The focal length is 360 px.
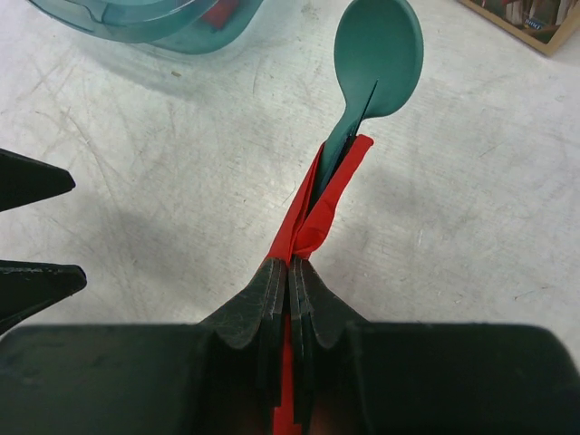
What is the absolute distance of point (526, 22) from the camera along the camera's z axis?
24.2cm

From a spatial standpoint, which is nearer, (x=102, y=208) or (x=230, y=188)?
(x=230, y=188)

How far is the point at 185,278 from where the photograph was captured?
284 mm

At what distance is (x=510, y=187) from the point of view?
24.3 centimetres

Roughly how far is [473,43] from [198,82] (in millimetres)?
225

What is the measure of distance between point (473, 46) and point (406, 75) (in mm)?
197

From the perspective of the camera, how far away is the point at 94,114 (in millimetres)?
335

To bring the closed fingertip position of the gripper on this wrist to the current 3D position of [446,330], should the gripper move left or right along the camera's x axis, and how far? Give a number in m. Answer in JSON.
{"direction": "right", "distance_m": 0.018}

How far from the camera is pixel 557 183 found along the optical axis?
0.777 ft

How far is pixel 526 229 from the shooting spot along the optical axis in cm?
23.6

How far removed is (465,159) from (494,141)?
0.024 metres

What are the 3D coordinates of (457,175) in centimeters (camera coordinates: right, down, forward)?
(12.0, -2.9, 25.2)

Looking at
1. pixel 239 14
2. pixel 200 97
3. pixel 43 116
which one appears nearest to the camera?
pixel 239 14

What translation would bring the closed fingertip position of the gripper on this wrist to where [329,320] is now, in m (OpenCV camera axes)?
(0.012, 0.005, -0.068)

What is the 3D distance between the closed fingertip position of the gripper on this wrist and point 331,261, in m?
0.118

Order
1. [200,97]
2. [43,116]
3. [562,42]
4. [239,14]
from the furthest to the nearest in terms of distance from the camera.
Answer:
[43,116], [200,97], [239,14], [562,42]

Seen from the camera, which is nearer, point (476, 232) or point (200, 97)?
point (476, 232)

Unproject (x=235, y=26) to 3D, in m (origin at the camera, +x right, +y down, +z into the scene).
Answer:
(-0.044, -0.158, 0.296)

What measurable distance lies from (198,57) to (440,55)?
0.205 meters

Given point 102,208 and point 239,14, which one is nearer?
point 239,14

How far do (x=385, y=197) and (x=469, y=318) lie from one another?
99 millimetres

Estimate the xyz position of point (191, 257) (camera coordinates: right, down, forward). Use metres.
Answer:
(-0.078, 0.033, 0.286)

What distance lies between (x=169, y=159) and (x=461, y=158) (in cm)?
23.4

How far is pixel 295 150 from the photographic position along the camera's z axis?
28.3 cm

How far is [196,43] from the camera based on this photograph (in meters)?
0.292

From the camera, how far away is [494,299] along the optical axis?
233 millimetres

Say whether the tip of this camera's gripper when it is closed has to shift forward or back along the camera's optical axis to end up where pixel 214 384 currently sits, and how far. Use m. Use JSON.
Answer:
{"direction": "back", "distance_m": 0.112}
